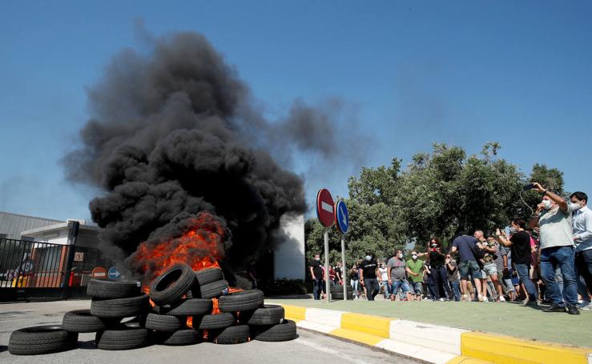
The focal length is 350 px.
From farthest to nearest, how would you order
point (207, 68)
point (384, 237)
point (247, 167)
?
point (384, 237) > point (207, 68) > point (247, 167)

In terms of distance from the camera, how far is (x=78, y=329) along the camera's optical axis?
456 cm

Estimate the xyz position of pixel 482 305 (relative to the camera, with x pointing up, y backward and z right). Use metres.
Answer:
(-2.45, -7.03, 3.71)

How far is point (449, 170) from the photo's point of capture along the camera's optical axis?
24156 mm

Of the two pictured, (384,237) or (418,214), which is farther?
(384,237)

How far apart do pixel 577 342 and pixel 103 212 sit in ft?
57.2

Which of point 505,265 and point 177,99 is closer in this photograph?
point 505,265

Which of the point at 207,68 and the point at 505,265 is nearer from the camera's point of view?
the point at 505,265

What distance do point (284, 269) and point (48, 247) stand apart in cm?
1302

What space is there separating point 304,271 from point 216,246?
11148mm

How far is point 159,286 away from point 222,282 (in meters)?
1.06

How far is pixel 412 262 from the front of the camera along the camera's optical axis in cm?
1188

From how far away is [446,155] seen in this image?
24.2 meters

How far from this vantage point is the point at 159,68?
69.2 ft

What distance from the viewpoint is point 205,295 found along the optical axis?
6090mm

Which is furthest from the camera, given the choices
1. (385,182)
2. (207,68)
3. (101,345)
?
(385,182)

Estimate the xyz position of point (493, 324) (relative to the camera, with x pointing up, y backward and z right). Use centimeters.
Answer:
(-192, -477, 267)

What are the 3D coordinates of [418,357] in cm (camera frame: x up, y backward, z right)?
(-204, -411, 142)

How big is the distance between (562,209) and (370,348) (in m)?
3.52

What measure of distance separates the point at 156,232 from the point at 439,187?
57.6 ft

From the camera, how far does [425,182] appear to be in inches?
971

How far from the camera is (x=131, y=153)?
1747 centimetres

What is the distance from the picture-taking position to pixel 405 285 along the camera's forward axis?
39.7 feet
